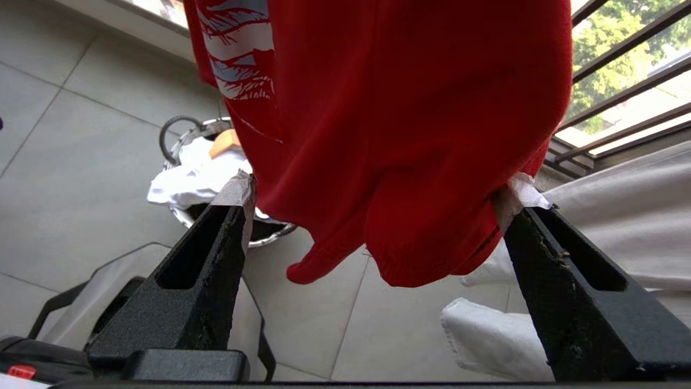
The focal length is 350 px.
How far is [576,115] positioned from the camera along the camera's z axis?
1.001 meters

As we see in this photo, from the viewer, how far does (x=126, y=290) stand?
88.7cm

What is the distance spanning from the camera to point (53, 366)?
13.70 inches

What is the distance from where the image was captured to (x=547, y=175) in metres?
1.186

